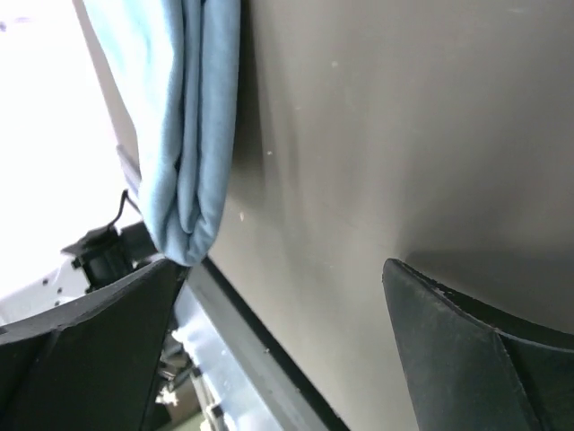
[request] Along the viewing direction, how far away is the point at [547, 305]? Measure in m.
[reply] 0.10
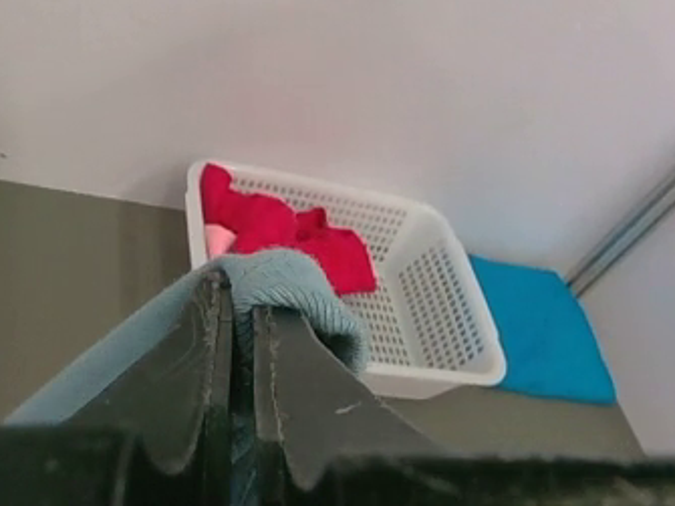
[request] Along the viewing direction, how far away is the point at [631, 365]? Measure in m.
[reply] 1.17
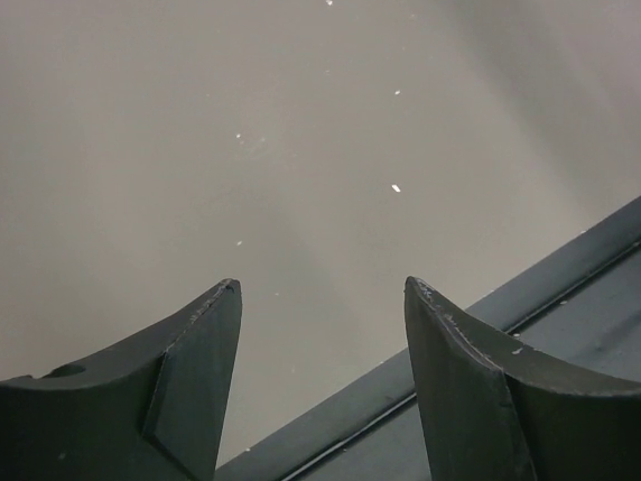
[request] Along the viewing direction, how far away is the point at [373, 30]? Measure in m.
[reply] 0.40
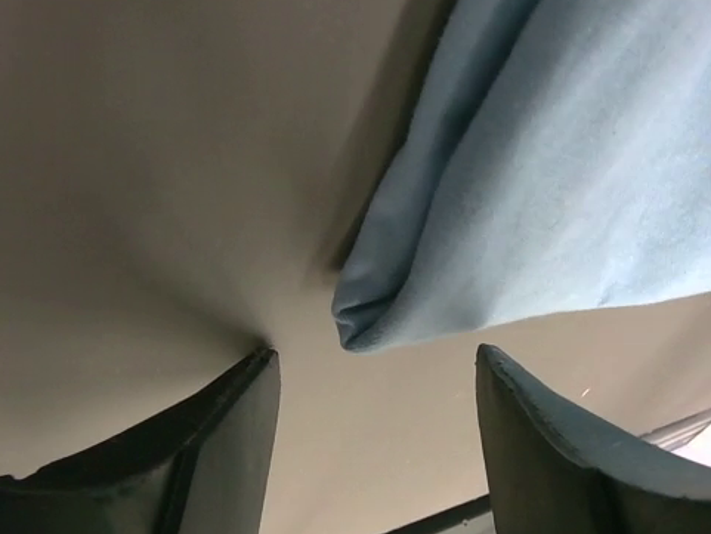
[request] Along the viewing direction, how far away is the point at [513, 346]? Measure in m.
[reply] 0.23
